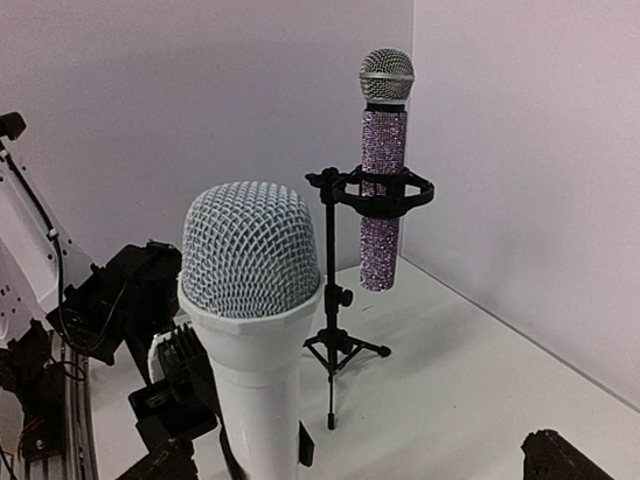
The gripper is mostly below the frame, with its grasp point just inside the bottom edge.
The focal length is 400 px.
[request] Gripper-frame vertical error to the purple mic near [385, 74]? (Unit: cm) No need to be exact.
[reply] It's 9 cm up in the gripper's frame.
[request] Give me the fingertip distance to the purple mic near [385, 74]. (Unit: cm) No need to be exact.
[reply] My estimate: 31 cm.
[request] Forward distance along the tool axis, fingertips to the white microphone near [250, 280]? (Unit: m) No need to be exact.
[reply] About 0.04 m.
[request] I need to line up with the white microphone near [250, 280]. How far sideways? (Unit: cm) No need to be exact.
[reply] It comes to 3 cm to the left.
